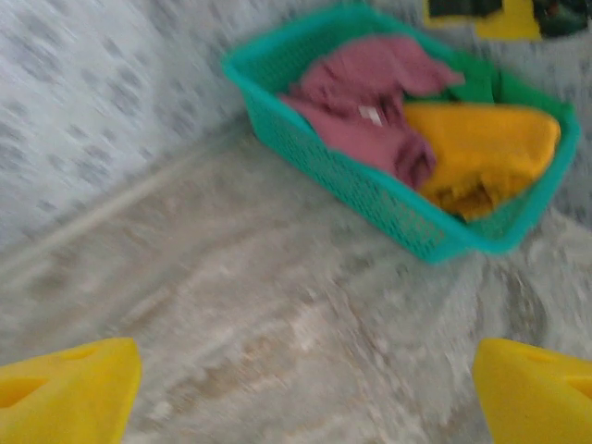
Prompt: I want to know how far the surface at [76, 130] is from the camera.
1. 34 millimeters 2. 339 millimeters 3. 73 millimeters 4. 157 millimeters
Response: 2

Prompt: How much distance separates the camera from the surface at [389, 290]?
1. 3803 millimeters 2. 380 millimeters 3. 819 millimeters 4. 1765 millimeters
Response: 2

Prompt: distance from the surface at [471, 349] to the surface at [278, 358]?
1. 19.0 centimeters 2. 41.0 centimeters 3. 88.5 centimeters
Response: 1

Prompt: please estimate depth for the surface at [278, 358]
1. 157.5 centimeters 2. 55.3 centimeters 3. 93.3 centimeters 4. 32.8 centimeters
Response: 4

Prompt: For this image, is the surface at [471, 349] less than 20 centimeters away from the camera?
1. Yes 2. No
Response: 2

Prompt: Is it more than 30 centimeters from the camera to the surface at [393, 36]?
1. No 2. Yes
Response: 2

